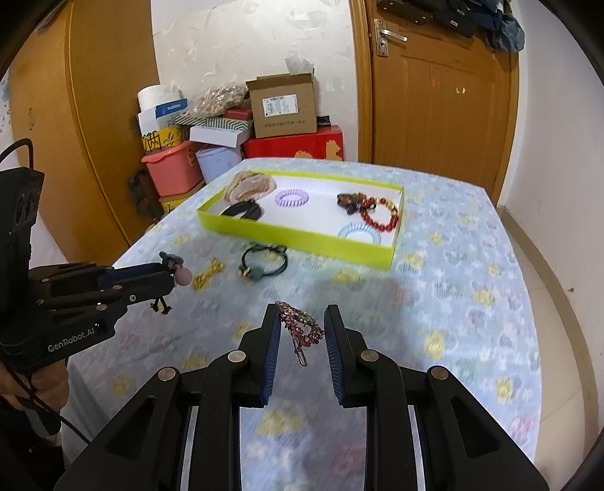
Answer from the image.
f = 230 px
Question: Which lies at a shorter distance from the camera: the spot at (422, 290) or the sparkly pink hair clip at pixel (302, 327)?
Answer: sparkly pink hair clip at pixel (302, 327)

Question: Which lies at a shorter distance from the camera: the spot at (270, 423) or the spot at (262, 398)?
Answer: spot at (262, 398)

Question: Which lies at a shorter distance from the camera: the spot at (339, 173) or the spot at (125, 348)?
Answer: spot at (125, 348)

